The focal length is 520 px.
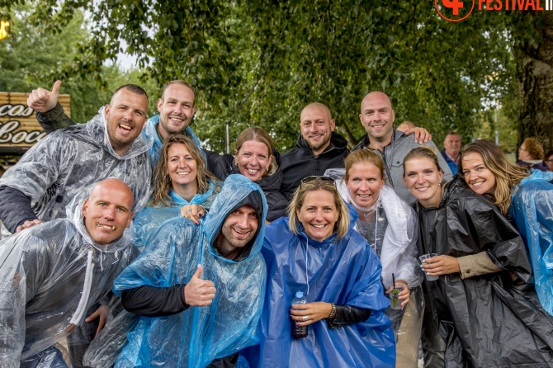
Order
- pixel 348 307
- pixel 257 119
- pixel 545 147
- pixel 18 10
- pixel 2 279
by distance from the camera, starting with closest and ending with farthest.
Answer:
pixel 2 279
pixel 348 307
pixel 545 147
pixel 257 119
pixel 18 10

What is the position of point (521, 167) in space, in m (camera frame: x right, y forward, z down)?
(1.40, 2.99, -0.10)

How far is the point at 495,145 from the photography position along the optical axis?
296 cm

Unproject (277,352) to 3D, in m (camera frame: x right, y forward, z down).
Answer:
(0.01, 2.53, 0.82)

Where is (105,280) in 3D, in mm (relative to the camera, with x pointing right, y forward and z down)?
(-810, 2463, 455)

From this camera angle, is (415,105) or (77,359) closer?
(77,359)

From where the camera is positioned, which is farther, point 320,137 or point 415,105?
point 415,105

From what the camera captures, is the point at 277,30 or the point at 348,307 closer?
the point at 348,307

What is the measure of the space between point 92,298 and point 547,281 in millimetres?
2295

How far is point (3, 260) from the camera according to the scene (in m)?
2.19

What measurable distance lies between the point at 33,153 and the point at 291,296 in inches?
62.1

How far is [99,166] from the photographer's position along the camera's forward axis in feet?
9.64

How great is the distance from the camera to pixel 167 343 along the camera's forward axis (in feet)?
8.11

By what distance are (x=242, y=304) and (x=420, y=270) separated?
1.17 m

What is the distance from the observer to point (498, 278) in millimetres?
2838

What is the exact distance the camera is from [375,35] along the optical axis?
5042 mm

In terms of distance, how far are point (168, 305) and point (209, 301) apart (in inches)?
7.4

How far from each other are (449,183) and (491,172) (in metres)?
0.24

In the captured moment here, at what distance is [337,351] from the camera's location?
261 centimetres

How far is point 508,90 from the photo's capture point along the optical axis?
12.2 meters

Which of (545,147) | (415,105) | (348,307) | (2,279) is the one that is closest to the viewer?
(2,279)

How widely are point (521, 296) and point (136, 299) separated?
198 centimetres

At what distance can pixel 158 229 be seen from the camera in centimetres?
254
